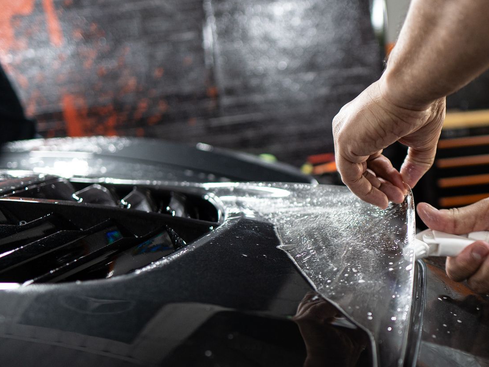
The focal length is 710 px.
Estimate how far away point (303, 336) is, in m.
0.500
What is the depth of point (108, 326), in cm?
49.7
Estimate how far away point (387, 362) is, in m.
0.480
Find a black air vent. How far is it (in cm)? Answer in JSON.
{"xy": [126, 198], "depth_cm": 83.1}
